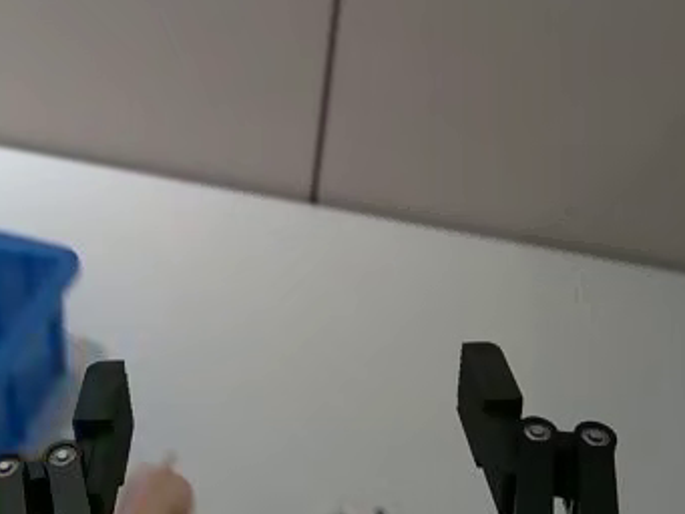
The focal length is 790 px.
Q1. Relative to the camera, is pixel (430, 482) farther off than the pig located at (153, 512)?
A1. Yep

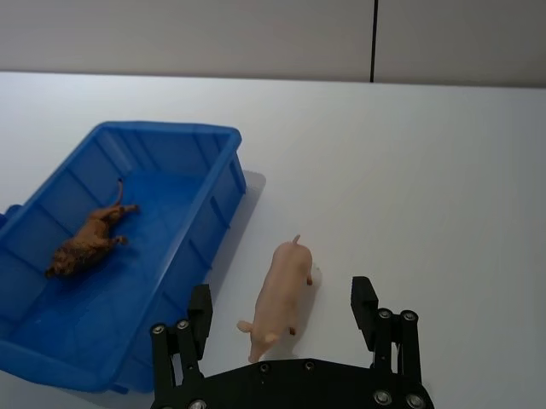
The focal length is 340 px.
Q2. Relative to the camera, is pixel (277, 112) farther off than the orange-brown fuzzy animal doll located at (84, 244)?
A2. Yep

